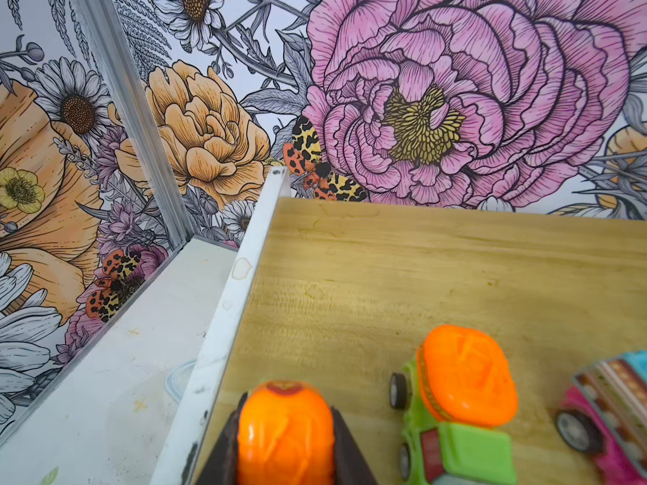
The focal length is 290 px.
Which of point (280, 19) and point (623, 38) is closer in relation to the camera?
point (623, 38)

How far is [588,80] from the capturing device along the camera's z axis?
328 millimetres

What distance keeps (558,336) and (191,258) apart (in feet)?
2.066

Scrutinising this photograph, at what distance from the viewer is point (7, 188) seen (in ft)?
1.153

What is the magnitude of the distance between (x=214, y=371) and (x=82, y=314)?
586 mm

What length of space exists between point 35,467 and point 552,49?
782mm

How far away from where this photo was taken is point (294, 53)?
1.285 feet

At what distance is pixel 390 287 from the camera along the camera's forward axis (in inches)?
6.44

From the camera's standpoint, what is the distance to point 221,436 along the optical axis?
0.074 m

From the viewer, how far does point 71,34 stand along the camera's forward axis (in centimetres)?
39.7

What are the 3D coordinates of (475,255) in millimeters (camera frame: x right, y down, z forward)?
(89, 8, 184)

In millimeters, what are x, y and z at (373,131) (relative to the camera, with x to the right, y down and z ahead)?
(66, -142, 420)

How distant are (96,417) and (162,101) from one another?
510 mm

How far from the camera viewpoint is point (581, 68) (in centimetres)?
32.4

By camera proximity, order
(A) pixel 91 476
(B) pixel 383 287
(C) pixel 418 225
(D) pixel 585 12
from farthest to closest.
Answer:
1. (A) pixel 91 476
2. (D) pixel 585 12
3. (C) pixel 418 225
4. (B) pixel 383 287

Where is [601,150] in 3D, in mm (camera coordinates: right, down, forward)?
(292, -90, 357)

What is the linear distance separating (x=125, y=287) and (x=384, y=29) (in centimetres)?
63.4

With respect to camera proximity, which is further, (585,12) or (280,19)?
(280,19)

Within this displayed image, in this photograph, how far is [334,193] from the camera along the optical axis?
50.1cm

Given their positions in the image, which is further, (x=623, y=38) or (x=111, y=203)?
(x=111, y=203)

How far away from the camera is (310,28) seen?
0.370 metres

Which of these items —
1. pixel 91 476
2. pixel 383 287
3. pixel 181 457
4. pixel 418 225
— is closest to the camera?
pixel 181 457

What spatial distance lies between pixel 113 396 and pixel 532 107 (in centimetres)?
67.3
